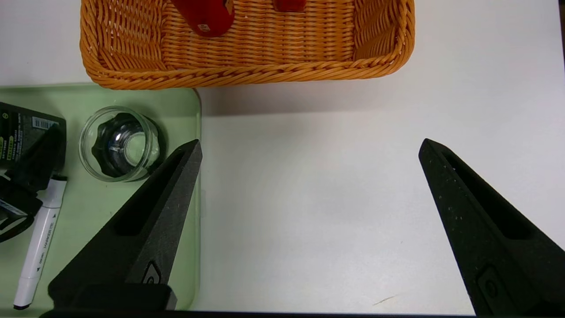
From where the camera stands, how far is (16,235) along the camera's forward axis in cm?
30.6

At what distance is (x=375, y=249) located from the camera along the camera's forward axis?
1.018 feet

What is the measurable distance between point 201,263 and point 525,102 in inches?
16.14

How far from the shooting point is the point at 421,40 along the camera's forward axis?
34.3cm

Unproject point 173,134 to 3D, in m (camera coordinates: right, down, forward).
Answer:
(-0.131, -0.034, 0.338)

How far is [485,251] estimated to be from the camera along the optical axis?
0.267 feet

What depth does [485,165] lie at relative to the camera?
0.317m

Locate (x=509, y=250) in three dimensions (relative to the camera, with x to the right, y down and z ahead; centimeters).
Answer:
(5.7, 2.2, 7.3)

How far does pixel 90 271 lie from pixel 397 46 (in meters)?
0.254

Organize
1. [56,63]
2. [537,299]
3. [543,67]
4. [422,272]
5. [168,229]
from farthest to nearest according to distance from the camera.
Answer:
[56,63] → [543,67] → [422,272] → [168,229] → [537,299]

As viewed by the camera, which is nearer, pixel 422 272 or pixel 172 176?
pixel 172 176

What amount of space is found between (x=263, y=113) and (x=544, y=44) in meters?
0.339

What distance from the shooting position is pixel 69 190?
0.337 metres

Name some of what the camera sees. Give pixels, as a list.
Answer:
- glass cup (119, 144)

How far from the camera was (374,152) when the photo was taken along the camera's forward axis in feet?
1.069

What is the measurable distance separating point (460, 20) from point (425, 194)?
0.216 meters

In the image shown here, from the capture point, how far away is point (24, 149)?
0.959ft

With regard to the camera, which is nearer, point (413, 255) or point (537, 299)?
point (537, 299)
